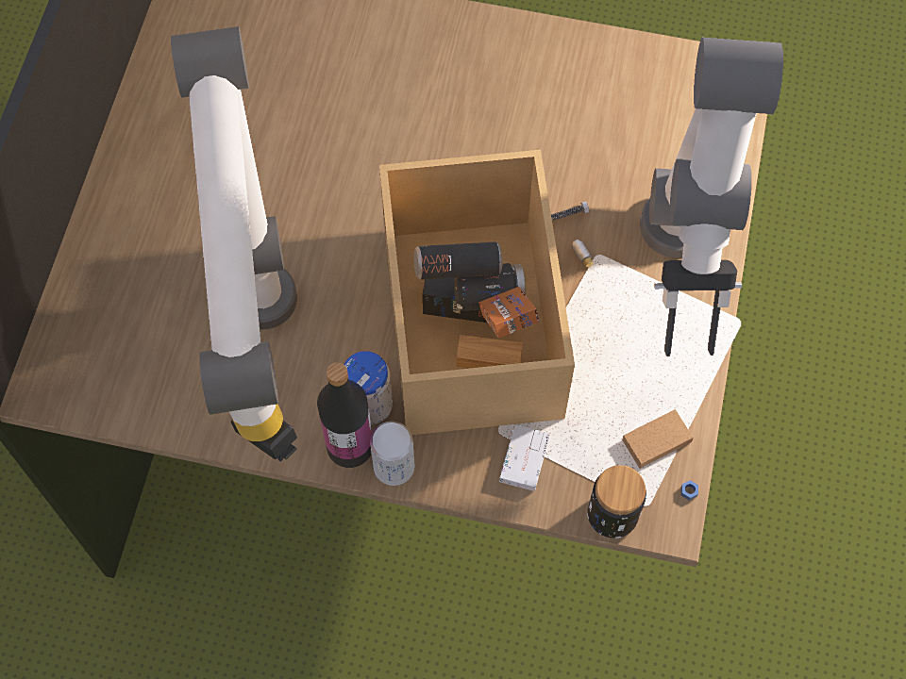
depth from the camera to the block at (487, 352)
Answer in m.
2.44 m
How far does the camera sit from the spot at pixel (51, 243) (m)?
2.52 m
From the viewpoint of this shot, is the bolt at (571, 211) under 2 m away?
nope
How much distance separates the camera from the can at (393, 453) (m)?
2.28 m
